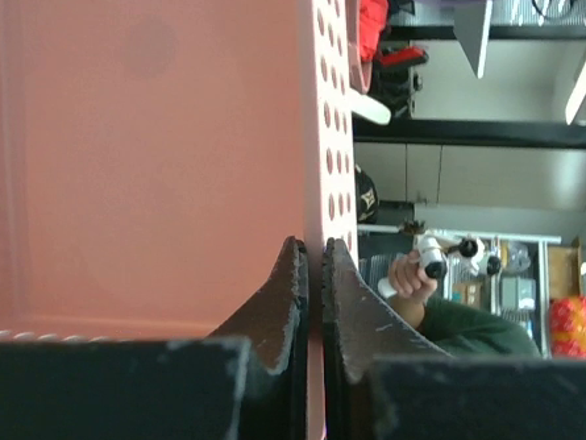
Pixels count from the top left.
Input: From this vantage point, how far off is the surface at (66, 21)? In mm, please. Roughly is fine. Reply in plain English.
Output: Somewhere near 255 millimetres.
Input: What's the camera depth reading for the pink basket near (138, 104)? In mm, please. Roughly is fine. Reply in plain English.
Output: Its depth is about 247 millimetres.
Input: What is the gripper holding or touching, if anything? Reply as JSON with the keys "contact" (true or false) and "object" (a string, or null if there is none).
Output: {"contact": true, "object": "wall of the pink plastic bin"}
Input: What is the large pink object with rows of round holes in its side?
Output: It is a pink plastic basket or bin with perforated sides.
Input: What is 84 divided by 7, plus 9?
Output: 21
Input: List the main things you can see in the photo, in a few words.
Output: Pink bin, dark gripper jaws, person's hand and sleeve, white-and-black device, shelves
